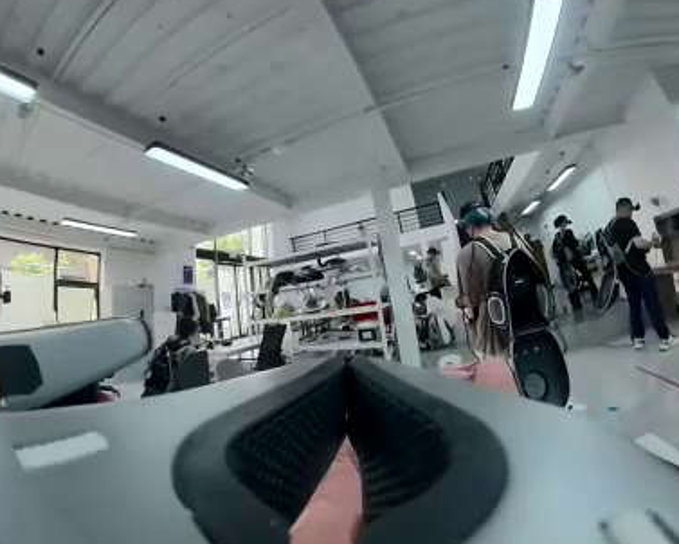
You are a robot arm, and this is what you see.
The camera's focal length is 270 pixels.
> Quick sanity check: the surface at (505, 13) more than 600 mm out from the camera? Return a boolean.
true
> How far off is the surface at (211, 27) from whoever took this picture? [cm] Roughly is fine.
roughly 115 cm
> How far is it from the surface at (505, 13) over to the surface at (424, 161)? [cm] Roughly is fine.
roughly 214 cm
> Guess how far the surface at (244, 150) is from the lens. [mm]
roughly 2580 mm
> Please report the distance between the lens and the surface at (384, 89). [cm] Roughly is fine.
roughly 192 cm
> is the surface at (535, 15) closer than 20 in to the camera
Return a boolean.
false
